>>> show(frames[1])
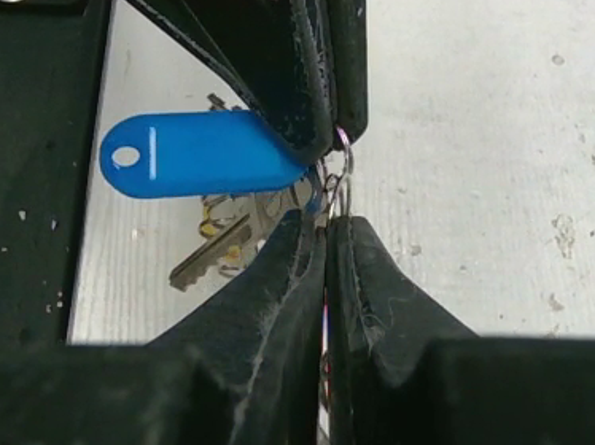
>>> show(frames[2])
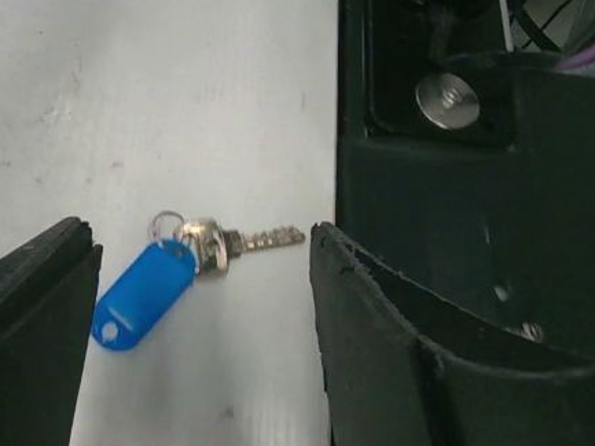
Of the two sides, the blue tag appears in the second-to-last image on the left.
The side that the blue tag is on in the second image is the left.
